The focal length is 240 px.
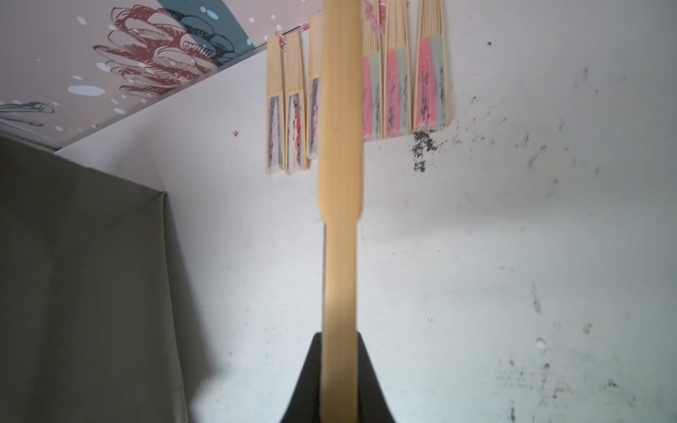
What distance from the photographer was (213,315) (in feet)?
0.997

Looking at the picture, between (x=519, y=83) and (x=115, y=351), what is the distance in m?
0.480

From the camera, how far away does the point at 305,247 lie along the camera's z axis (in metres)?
0.276

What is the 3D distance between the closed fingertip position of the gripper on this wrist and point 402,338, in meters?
0.153

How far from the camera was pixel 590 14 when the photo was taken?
221 mm

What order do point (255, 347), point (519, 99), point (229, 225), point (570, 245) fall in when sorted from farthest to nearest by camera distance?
1. point (229, 225)
2. point (255, 347)
3. point (519, 99)
4. point (570, 245)

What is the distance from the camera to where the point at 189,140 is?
1.299 feet

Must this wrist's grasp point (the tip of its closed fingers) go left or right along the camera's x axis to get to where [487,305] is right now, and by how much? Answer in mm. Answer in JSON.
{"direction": "right", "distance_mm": 129}

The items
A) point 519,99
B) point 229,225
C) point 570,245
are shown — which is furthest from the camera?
point 229,225

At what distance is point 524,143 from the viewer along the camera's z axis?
219 mm

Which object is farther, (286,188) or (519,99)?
(286,188)

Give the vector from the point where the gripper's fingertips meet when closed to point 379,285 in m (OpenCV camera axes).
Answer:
(0.043, 0.020, 0.144)

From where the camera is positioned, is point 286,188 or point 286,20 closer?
point 286,188

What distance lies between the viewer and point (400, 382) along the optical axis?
214 mm

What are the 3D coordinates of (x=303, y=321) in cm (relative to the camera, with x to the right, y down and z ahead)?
(-3.5, 11.3, 25.8)

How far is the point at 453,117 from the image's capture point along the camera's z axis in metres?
0.248

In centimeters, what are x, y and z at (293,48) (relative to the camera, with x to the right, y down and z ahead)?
(-6.0, -21.5, 34.0)

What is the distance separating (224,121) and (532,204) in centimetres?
40.6

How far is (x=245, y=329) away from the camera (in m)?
0.283

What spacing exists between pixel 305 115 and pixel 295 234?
0.144 m

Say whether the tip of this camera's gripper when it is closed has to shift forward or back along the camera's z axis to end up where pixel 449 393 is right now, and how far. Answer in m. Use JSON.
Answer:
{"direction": "forward", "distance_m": 0.105}

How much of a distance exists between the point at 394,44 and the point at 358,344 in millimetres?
308

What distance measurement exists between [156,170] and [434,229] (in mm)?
454

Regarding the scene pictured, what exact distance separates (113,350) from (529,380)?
0.386 metres

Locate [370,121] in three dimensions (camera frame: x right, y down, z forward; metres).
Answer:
(0.039, -0.094, 0.272)

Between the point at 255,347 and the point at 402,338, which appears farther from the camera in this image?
the point at 255,347

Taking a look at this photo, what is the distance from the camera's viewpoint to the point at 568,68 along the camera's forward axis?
0.717ft
